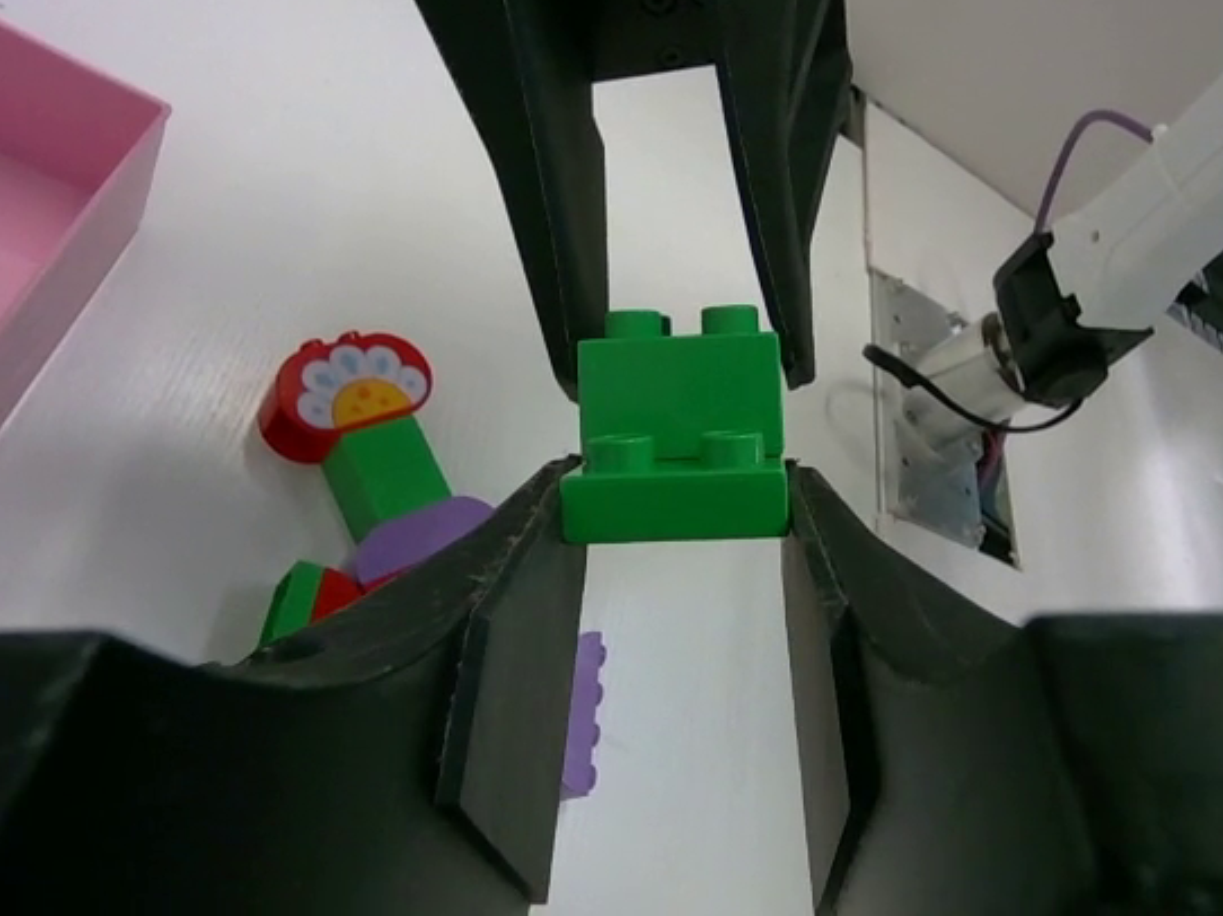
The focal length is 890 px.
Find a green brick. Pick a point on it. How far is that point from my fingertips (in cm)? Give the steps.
Where the fingertips would meet: pixel (681, 485), depth: about 14.9 cm
Green brick: pixel (384, 474), depth: about 34.4 cm
Forward = object depth - fingertip depth = 34.4 - 14.9 = 19.5 cm
Right of the fingertips: about -12.5 cm
Down from the fingertips: about 2.0 cm
Straight-line distance = sqrt(forward^2 + right^2 + down^2) = sqrt(19.5^2 + (-12.5)^2 + 2.0^2) = 23.2 cm
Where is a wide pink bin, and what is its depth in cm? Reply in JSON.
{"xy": [73, 136], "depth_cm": 32.7}
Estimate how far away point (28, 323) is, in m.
0.275
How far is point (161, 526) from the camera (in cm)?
31.7
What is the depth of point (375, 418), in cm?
35.2
